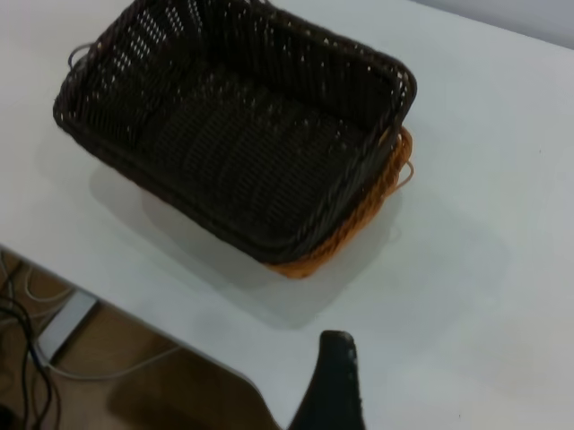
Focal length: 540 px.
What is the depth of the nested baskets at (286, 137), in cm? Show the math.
Actual size ≈ 31.9 cm
Edge pixels: (104, 31), (387, 195)
Size in the image = √((387 − 104)² + (195 − 31)²) = 327 px
Depth = focal length × actual size ÷ size in the image = 540 × 31.9 ÷ 327 = 52.7 cm
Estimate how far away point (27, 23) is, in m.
0.77
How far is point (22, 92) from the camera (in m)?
0.70
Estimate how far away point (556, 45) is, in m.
0.70
